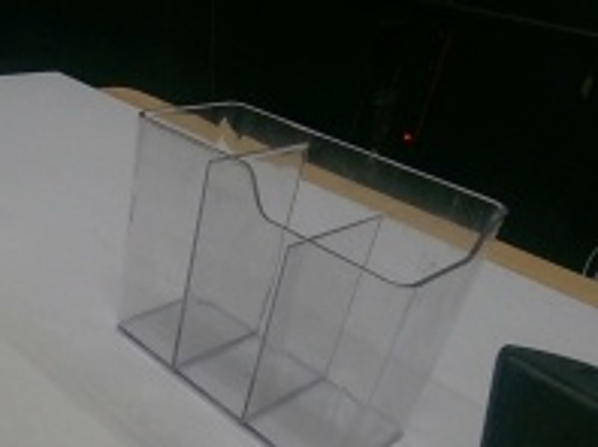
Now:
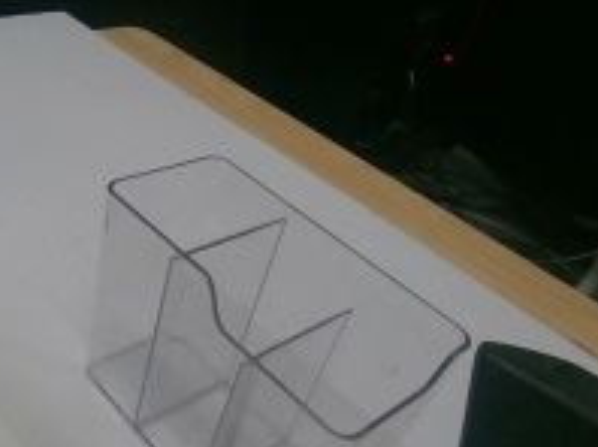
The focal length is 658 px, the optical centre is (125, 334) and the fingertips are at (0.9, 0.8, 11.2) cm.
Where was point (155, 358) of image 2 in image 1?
[187, 313]
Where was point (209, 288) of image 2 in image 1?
[251, 179]
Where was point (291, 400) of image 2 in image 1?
[348, 265]
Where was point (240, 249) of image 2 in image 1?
[272, 162]
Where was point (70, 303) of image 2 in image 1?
[94, 279]
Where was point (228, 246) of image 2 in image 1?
[261, 157]
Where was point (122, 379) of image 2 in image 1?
[155, 332]
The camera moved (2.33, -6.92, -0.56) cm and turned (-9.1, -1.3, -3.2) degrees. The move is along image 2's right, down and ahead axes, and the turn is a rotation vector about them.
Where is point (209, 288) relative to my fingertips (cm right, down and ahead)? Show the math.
Same point in image 1: (251, 179)
Lens distortion: small
With the camera's turn undone = (251, 179) rotated by (9.1, 1.3, 3.2) degrees = (285, 71)
Parallax in y = 71 - 288 = -217 px
Pixels from centre = 71 - 334 = -263 px
Depth = (focal length * move down - pixels from centre * move ahead) / parallax = (658 * (-6.92) - (-263) * (-0.56)) / (-217) = (-4553.36 - 147.28) / (-217) = -4700.64 / (-217) = 21.7 cm
Right of the camera = (x - centre x) * depth / focal length = (209 - 125) * 21.7 / 658 = 2.8 cm
Down from the camera = (y - centre y) * depth / focal length = (288 - 334) * 21.7 / 658 = -1.5 cm
From the fingertips = (right, down, depth) - fingertips = (2.8, -1.5, 21.7) - (0.9, 0.8, 11.2) = (1.9, -2.3, 10.5) cm
Between the fingers? no
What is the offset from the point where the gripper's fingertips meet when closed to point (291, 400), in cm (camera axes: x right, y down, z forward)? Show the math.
Same point in image 1: (348, 265)
Lens distortion: small
With the camera's turn undone = (348, 265) rotated by (9.1, 1.3, 3.2) degrees = (378, 169)
Parallax in y = 169 - 400 = -231 px
Pixels from centre = 169 - 334 = -165 px
Depth = (focal length * move down - pixels from centre * move ahead) / parallax = (658 * (-6.92) - (-165) * (-0.56)) / (-231) = (-4553.36 - 92.4) / (-231) = -4645.76 / (-231) = 20.1 cm
Right of the camera = (x - centre x) * depth / focal length = (291 - 125) * 20.1 / 658 = 5.1 cm
Down from the camera = (y - centre y) * depth / focal length = (400 - 334) * 20.1 / 658 = 2.0 cm
From the fingertips = (right, down, depth) - fingertips = (5.1, 2.0, 20.1) - (0.9, 0.8, 11.2) = (4.2, 1.2, 8.9) cm
Between the fingers? no
